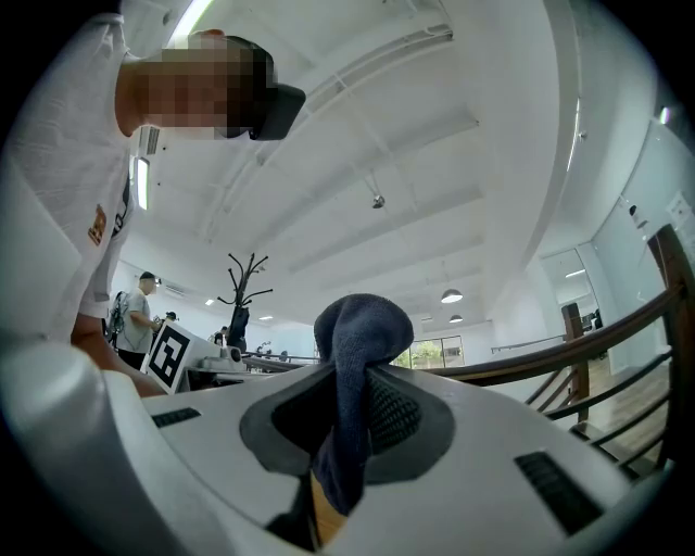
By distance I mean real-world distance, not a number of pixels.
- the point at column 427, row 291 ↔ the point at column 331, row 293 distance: 3.61 metres
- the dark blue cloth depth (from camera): 0.11 metres
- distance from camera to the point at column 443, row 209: 3.19 metres
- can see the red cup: No
